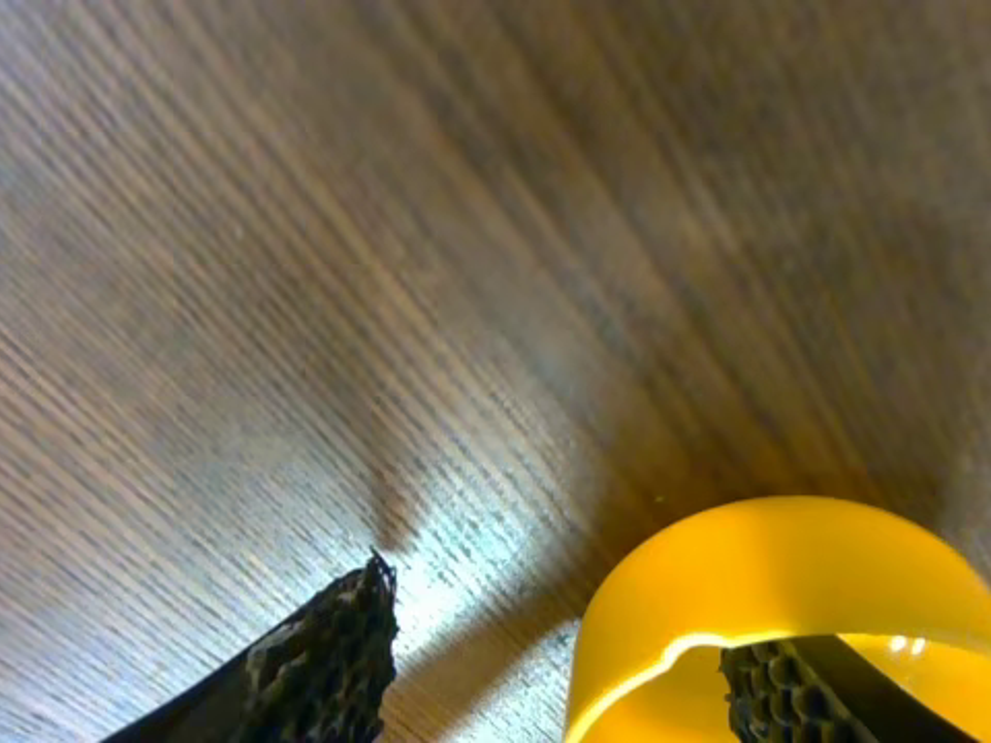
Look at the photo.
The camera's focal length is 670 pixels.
Aiming the tool tip at the yellow scoop without moving forward requires 0.027 metres right and 0.013 metres up.
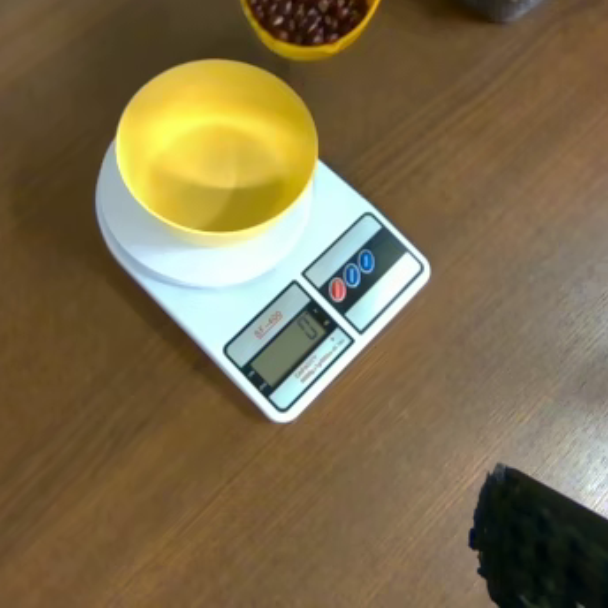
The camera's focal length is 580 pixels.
Aiming the tool tip at the yellow scoop at (x=315, y=52) without moving forward requires 0.062 metres right and 0.048 metres up.
